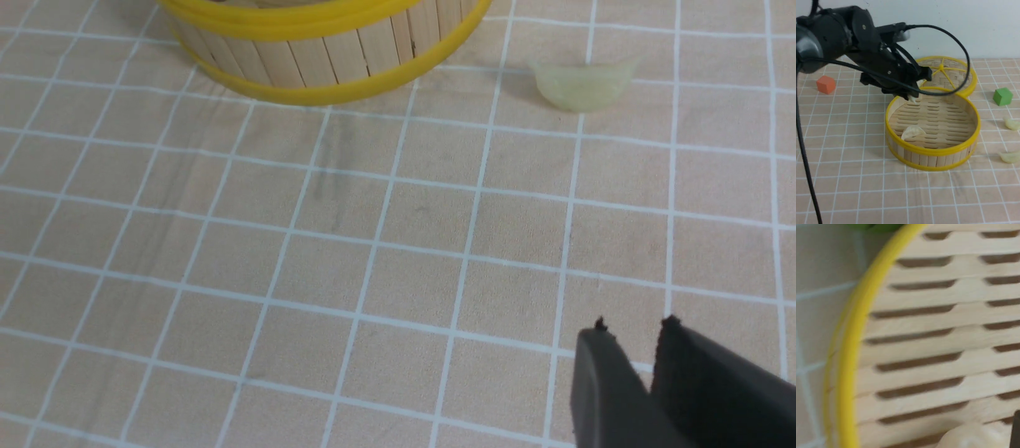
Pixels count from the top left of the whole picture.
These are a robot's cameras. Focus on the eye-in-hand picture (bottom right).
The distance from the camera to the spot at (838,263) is 10.2in.
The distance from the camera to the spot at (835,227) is 10.4in.
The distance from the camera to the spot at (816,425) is 9.3in.
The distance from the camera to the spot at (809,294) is 9.9in.
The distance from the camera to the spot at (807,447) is 9.1in.
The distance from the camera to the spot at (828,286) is 10.0in.
